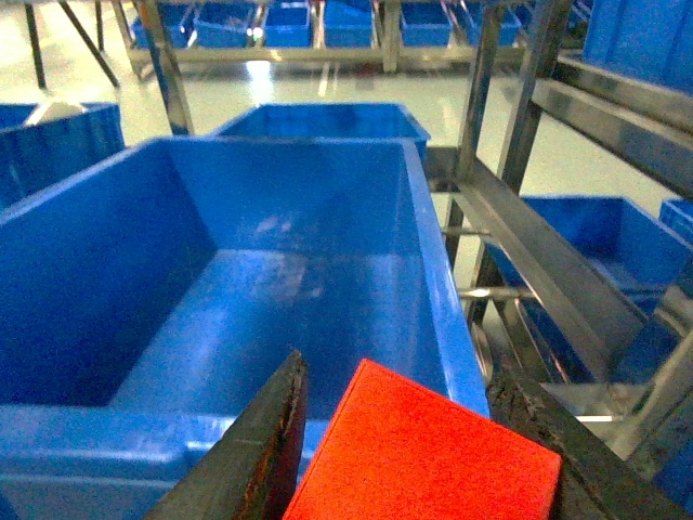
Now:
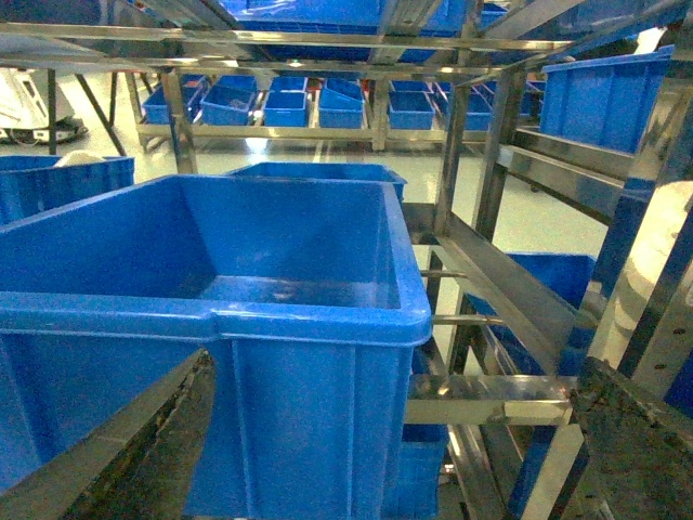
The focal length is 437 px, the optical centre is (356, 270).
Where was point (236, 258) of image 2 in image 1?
[237, 230]
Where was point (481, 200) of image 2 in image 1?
[510, 145]
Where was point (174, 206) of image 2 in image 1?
[162, 176]
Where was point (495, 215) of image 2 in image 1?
[525, 160]
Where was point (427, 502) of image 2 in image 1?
hidden
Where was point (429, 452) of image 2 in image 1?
hidden
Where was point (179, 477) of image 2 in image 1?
on the gripper
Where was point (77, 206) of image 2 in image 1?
[36, 202]
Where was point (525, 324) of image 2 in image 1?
[565, 306]
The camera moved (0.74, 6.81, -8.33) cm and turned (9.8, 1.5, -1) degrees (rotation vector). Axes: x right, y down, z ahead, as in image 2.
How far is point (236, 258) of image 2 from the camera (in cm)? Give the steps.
In image 1: (237, 230)
Lens distortion: small
With the camera's turn undone = (237, 230) rotated by (-9.8, -1.5, 1) degrees = (225, 303)
Shift in y = 303 - 258 = 45 px
Pixels from centre = 303 - 270 = 33 px
Depth = (focal length · move down - pixels from centre · move ahead) / shift = (437 · 6.81 - 33 · (-8.33)) / 45 = (2975.97 - (-274.89)) / 45 = 3250.86 / 45 = 72.2 cm
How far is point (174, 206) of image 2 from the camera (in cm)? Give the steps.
In image 1: (162, 176)
Lens distortion: small
With the camera's turn undone = (162, 176) rotated by (-9.8, -1.5, 1) degrees = (154, 248)
Shift in y = 248 - 206 = 42 px
Pixels from centre = 248 - 270 = -22 px
Depth = (focal length · move down - pixels from centre · move ahead) / shift = (437 · 6.81 - (-22) · (-8.33)) / 42 = (2975.97 - 183.26) / 42 = 2792.71 / 42 = 66.5 cm
